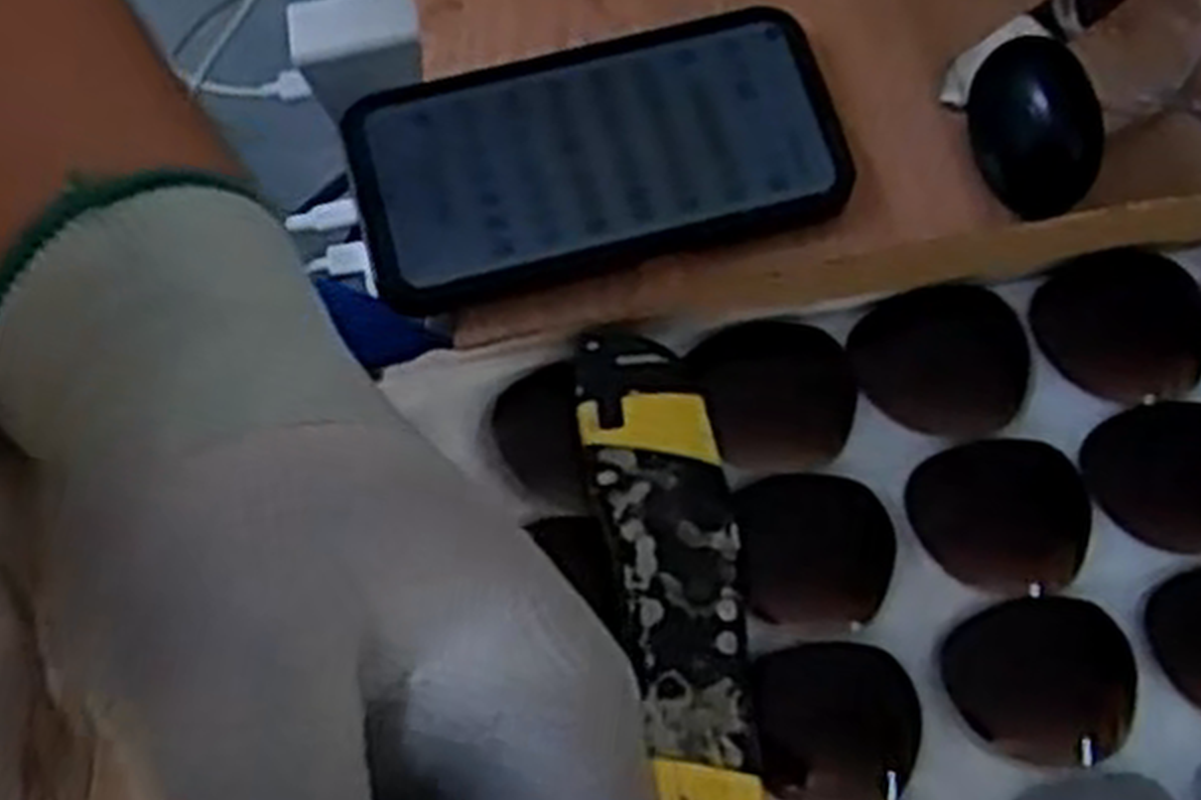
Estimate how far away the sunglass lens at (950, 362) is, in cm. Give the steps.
Edge pixels: (850, 362), (1031, 362)
Actual size across the view ≈ 5.8 cm
Size in pixels = 1031 − 850 = 181 px
Focal length ≈ 1460 px
Depth = focal length × actual size ÷ size in pixels = 1460 × 5.8 ÷ 181 = 46.8 cm
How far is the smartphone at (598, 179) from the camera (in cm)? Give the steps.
Edge pixels: (360, 215), (835, 107)
Actual size across the view ≈ 16.9 cm
Size in pixels = √((835 − 360)² + (215 − 107)²) = 487 px
Depth = focal length × actual size ÷ size in pixels = 1460 × 16.9 ÷ 487 = 50.7 cm
